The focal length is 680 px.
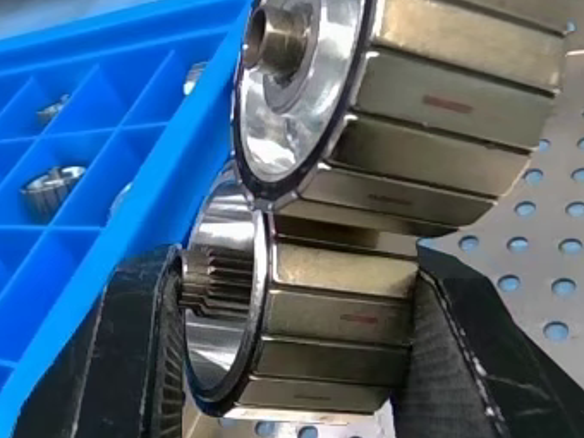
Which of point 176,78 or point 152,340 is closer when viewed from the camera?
point 152,340

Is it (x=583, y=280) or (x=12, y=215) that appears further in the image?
(x=12, y=215)

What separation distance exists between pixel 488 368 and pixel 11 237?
0.774ft

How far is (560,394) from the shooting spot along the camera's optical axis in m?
0.07

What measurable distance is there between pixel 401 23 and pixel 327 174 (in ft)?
0.06

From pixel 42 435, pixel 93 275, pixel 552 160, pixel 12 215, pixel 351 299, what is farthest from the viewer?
pixel 12 215

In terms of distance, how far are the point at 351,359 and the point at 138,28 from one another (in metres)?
0.26

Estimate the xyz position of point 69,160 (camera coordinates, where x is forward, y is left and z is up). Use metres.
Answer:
(0.300, 0.101, 0.026)

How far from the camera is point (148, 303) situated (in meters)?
0.08

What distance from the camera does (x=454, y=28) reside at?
2.68 inches

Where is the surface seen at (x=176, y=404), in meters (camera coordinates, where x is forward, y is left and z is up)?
(0.076, 0.013, -0.021)

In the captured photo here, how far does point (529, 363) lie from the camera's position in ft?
0.24

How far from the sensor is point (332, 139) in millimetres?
69

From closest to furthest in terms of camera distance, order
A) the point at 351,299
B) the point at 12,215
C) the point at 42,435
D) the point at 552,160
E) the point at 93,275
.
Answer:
1. the point at 42,435
2. the point at 351,299
3. the point at 93,275
4. the point at 552,160
5. the point at 12,215

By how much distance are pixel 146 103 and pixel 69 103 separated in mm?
52

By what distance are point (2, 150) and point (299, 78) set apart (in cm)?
28.1

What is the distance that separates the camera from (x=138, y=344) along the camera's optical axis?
2.79 inches

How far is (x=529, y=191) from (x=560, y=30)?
0.16 meters

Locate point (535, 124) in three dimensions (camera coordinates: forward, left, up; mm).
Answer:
(74, -25, 10)

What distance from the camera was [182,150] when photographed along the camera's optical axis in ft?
0.70

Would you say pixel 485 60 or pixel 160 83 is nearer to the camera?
pixel 485 60

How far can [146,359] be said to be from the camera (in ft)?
0.23

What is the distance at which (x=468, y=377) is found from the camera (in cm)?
7.1
